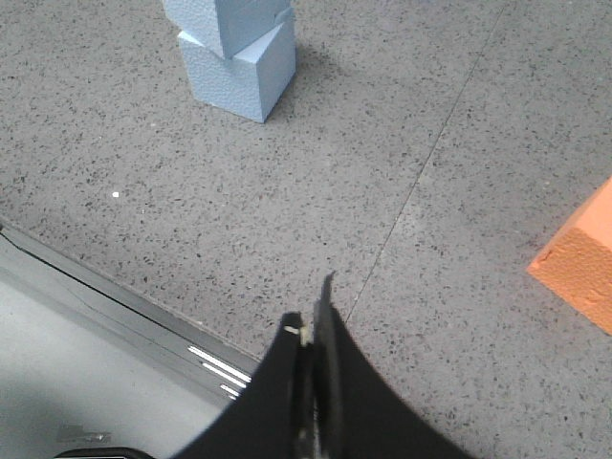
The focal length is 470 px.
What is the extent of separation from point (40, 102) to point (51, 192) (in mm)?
85

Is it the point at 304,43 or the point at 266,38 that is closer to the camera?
the point at 266,38

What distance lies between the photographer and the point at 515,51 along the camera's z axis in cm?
39.4

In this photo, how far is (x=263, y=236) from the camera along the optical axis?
0.31m

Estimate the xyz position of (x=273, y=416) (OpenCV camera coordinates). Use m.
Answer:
(-0.004, 0.030, 0.071)

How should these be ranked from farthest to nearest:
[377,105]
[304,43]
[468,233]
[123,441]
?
[123,441], [304,43], [377,105], [468,233]

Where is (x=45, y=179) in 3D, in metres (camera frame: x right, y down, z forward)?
(-0.177, -0.027, 0.327)

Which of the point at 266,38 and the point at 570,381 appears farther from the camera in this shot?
the point at 266,38

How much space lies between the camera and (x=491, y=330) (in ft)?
0.92

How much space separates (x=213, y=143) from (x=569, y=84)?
0.28 m

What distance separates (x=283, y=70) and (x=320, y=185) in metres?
0.10

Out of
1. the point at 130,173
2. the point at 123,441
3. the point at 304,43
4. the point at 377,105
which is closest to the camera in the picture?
the point at 130,173

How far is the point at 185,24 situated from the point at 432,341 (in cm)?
25.1

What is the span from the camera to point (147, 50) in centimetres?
39.0

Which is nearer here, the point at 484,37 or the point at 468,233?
the point at 468,233

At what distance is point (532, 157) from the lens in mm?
341

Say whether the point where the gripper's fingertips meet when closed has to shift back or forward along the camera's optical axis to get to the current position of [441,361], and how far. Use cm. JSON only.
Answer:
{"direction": "forward", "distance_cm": 15.3}

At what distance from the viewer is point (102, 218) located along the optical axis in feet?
1.03

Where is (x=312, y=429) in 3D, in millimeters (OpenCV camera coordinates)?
(2, 44, 98)

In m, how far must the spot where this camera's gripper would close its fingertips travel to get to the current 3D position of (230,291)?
0.18

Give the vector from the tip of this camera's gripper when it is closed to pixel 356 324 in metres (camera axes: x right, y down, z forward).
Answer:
(0.029, 0.031, 0.163)

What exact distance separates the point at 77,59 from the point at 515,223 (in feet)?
1.17

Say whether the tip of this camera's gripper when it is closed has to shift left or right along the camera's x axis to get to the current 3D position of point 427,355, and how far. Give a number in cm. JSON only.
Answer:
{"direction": "right", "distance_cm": 6.9}

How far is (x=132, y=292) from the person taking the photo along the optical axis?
290mm

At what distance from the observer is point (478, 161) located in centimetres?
33.9

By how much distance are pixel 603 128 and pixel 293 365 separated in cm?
36.3

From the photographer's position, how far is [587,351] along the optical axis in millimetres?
273
